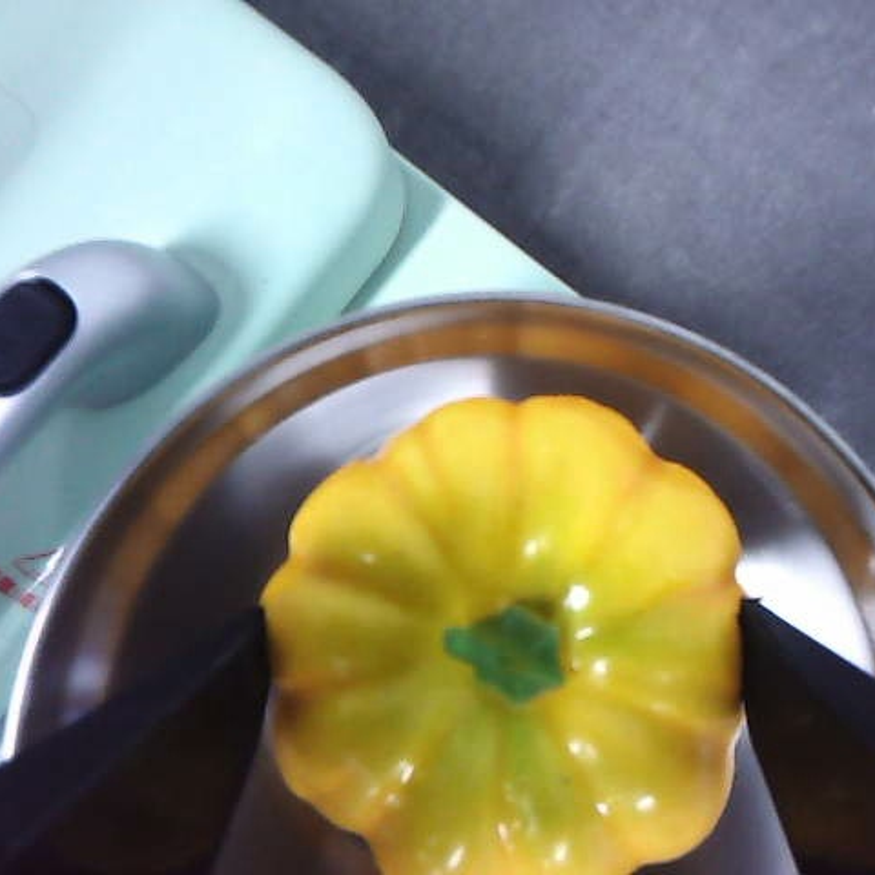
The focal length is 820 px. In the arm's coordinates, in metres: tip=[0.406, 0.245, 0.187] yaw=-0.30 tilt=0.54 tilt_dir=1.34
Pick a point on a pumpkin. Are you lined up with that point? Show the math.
Pumpkin: pixel (514, 629)
Where the gripper would land: (507, 632)
Offset right in the picture ~ 0.002 m
Offset up in the picture ~ 0.002 m
Picture right, in the arm's axes = (cos(yaw), sin(yaw)) = (cos(-0.30), sin(-0.30)) = (0.955, -0.296)
Picture up, in the arm's axes = (-sin(yaw), cos(yaw)) = (0.296, 0.955)
Move = offset right * picture right + offset up * picture up = 0.002 * (0.955, -0.296) + 0.002 * (0.296, 0.955) = (0.003, 0.001) m
Target = tip + move = (0.406, 0.245) + (0.003, 0.001) = (0.409, 0.246) m
Distance to move = sqrt(0.003**2 + 0.001**2) = 0.003 m
Lined up (within 0.02 m)? 0.003 < 0.02, so yes
